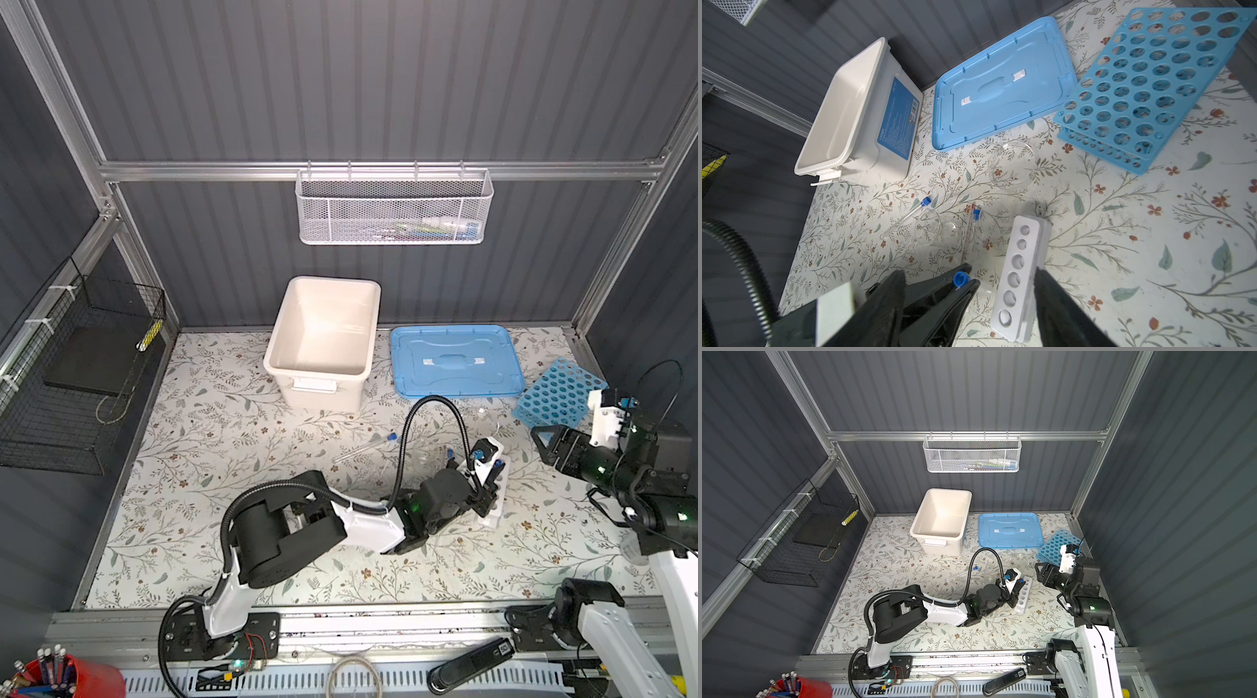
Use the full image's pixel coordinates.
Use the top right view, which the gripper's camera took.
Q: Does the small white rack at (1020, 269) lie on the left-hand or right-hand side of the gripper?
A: right
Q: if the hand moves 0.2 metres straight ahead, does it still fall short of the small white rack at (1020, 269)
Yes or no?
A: no
